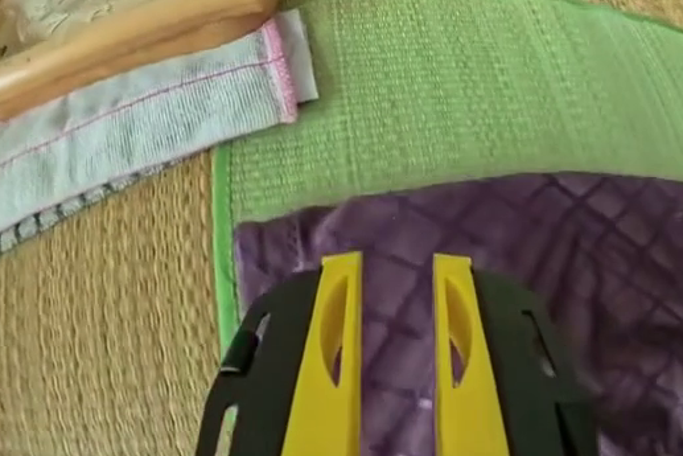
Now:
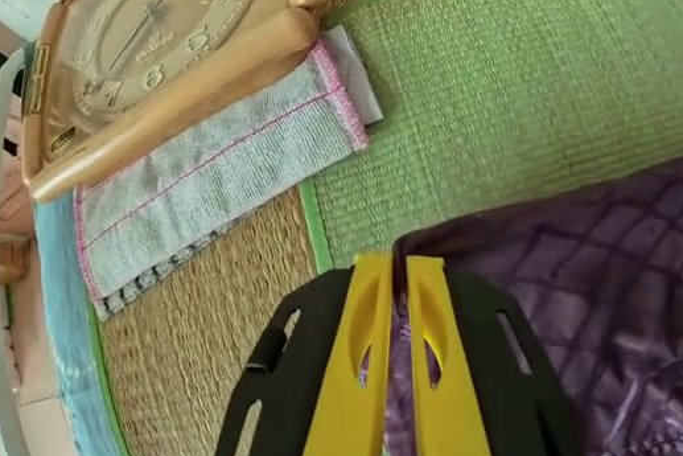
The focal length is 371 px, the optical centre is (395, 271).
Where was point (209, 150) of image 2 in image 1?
[129, 96]
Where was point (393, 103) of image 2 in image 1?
[331, 89]
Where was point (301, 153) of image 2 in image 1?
[224, 114]
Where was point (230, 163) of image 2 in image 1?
[147, 111]
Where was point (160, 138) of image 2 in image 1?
[85, 77]
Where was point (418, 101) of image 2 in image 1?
[356, 91]
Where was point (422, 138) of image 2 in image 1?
[353, 126]
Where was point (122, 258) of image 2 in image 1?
[8, 197]
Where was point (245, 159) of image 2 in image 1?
[163, 110]
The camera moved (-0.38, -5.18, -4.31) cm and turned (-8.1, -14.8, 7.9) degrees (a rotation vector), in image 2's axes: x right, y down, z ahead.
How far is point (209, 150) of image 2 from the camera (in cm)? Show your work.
Match in image 1: (129, 96)
Lens distortion: too large to triangulate
Depth: about 37.7 cm
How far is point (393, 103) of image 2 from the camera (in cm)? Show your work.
Match in image 1: (331, 89)
Lens distortion: too large to triangulate
Depth: about 37.8 cm
